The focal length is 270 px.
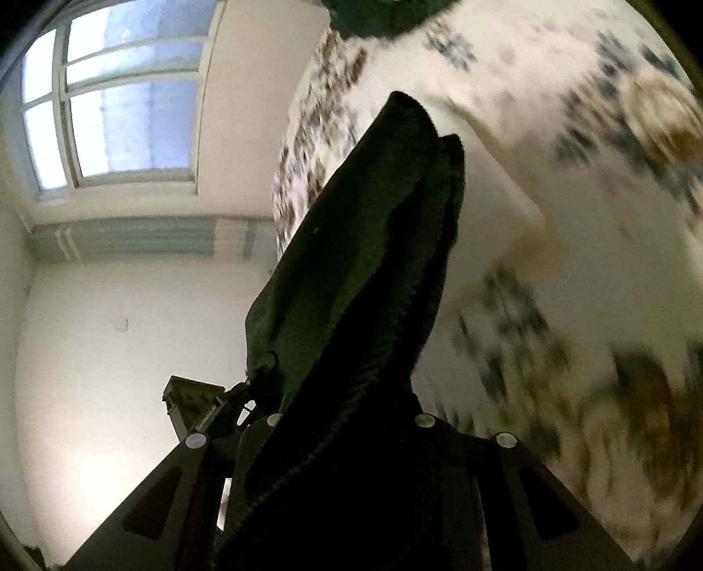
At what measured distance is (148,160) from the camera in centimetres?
141.4

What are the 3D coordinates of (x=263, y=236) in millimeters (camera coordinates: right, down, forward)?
(-750, -452, 1971)

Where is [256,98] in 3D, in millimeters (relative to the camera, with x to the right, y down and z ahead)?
(-580, -1103, 1131)

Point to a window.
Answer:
[128, 106]

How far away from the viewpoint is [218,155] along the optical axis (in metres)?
1.387

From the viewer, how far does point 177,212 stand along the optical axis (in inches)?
67.03

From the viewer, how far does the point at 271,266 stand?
7.047 feet

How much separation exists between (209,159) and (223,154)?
4.36 inches

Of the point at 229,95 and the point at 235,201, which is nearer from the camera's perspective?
the point at 229,95

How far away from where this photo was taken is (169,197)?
1600 millimetres

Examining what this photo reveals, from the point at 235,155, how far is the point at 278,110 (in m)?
0.409

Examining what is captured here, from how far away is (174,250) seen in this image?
176.3 cm

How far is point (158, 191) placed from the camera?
153.7 cm

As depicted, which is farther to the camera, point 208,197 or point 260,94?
point 208,197

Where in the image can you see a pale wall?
(110, 343)

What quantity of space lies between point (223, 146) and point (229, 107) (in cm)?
27.6

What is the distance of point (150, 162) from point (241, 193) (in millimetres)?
897

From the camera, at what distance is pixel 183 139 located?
138.7cm
